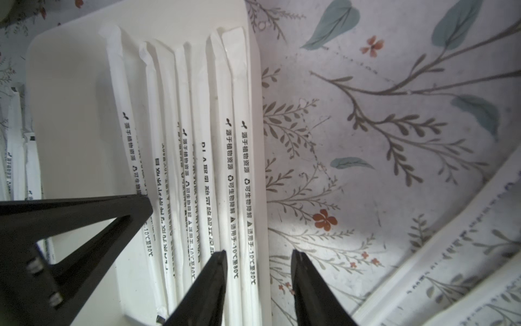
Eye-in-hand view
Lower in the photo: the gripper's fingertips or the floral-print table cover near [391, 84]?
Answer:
the gripper's fingertips
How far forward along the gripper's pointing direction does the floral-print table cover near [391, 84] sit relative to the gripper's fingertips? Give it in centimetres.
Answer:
about 4.9 centimetres
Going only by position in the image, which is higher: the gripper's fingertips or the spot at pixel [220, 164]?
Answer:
the spot at pixel [220, 164]
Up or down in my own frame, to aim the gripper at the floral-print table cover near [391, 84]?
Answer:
up
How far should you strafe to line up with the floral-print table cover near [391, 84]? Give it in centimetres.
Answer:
7.6 centimetres right
